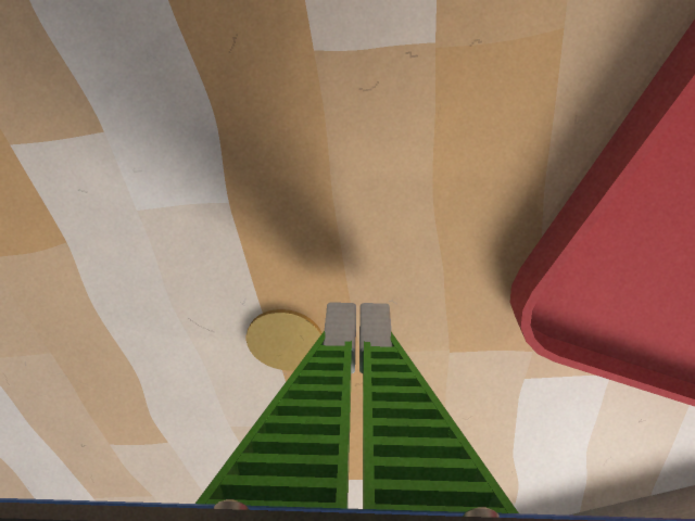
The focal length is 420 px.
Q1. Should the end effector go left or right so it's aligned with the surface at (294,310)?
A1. Left.

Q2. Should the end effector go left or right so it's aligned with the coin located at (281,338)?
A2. Left.

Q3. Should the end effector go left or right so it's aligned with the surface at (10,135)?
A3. Left.

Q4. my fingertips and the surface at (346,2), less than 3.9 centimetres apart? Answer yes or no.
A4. no

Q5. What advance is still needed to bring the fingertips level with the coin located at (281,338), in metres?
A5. Approximately 0.009 metres.

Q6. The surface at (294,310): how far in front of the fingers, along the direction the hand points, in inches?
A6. 0.4 inches more.

